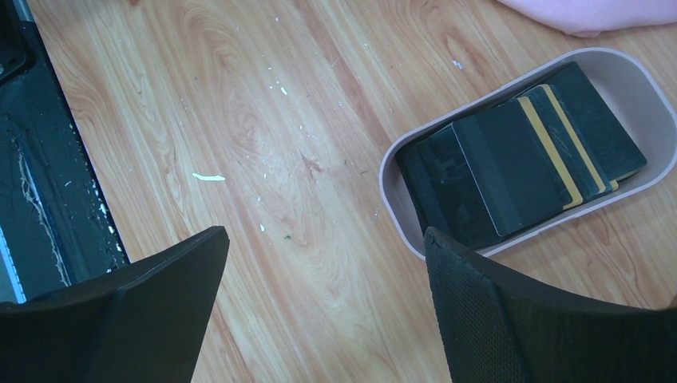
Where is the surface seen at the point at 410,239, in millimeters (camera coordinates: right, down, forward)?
(55, 37, 252)

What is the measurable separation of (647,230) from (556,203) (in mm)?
81

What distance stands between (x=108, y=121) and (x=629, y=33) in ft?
1.536

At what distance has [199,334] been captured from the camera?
0.122 metres

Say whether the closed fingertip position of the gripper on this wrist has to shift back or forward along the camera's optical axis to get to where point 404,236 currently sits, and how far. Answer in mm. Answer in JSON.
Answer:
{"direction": "forward", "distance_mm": 93}

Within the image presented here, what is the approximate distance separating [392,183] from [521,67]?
14.2cm

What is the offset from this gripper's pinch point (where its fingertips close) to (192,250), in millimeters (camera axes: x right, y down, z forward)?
(-43, 1, -33)

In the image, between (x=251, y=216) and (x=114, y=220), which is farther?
(x=114, y=220)

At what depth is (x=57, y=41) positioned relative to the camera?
36.8 cm

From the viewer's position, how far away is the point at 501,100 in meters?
0.251

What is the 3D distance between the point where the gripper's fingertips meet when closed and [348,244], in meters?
0.147

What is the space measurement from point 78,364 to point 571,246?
0.300 meters

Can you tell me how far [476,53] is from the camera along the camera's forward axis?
0.283 m

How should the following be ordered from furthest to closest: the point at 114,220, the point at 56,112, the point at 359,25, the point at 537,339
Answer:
the point at 56,112 → the point at 114,220 → the point at 359,25 → the point at 537,339

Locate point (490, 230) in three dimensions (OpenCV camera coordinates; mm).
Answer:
(107, 29, 236)

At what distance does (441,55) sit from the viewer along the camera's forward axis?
0.289 m

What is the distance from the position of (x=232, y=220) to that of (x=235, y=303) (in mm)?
74

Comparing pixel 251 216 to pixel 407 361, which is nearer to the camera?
pixel 407 361

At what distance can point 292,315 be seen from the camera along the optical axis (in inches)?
11.68

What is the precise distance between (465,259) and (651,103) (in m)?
0.223

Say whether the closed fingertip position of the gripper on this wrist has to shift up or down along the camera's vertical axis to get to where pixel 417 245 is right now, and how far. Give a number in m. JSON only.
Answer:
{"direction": "down", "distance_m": 0.022}

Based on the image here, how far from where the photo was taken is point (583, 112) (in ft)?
0.779

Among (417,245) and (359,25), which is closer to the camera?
(417,245)

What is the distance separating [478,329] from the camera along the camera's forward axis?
0.299 ft

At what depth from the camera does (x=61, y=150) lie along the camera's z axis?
355 millimetres

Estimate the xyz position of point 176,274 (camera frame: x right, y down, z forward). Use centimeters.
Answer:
(-4.9, 2.6, 10.5)

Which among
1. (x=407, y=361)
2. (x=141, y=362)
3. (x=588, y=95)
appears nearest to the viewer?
(x=141, y=362)
